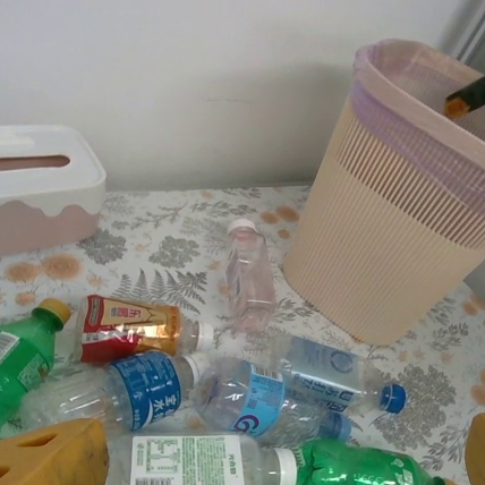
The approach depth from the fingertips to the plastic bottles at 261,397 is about 24.6 cm.
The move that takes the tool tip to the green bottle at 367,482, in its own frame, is 7.7 cm to the right, 27.0 cm down and 21.1 cm forward.
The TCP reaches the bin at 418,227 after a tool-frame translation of 14.0 cm to the right, 8.4 cm down and 36.9 cm forward.
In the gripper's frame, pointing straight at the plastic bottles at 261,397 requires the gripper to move down.
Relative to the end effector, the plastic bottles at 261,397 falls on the left.
